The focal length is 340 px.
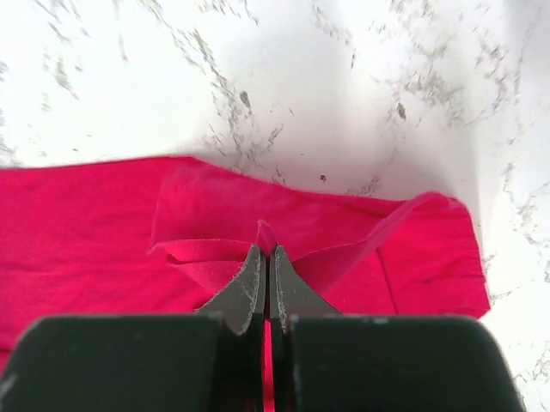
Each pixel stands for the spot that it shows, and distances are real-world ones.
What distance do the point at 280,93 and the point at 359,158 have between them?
85 mm

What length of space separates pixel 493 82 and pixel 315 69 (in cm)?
13.2

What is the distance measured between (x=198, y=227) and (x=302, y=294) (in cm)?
22.5

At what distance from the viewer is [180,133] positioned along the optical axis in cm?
30.7

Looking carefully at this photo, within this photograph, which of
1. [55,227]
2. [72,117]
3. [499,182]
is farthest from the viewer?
[55,227]

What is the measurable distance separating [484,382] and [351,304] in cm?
28.1

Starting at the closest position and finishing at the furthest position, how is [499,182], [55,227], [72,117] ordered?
1. [499,182]
2. [72,117]
3. [55,227]

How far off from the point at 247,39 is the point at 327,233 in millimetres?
176

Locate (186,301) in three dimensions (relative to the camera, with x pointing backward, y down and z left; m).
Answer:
(-0.337, 0.096, 0.088)

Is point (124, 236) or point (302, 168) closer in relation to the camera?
point (302, 168)

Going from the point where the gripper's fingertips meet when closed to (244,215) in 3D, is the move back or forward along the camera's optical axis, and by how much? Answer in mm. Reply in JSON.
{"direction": "forward", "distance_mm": 144}

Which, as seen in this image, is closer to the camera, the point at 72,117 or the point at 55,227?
the point at 72,117

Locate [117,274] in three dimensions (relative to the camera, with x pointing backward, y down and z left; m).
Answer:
(-0.350, 0.071, 0.164)

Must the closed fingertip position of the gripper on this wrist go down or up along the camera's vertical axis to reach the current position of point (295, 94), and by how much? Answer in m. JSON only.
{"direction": "up", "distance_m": 0.114}

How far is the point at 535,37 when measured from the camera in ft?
0.769

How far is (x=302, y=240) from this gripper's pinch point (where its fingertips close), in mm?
136

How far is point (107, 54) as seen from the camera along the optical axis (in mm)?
308

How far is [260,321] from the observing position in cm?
7.2

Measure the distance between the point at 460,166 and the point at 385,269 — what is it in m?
0.102

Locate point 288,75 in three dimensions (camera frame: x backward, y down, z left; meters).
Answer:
(-0.277, -0.108, -0.012)

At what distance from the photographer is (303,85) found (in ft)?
0.903

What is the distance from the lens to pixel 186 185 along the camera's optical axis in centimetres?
30.5

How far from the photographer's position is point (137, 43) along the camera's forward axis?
0.985ft

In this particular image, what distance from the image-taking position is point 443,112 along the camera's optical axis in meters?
0.256

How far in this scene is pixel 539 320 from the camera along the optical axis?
0.270m

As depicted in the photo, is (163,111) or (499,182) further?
(163,111)

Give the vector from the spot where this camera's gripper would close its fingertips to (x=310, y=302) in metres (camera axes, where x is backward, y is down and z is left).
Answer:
(0.065, 0.003, -0.011)
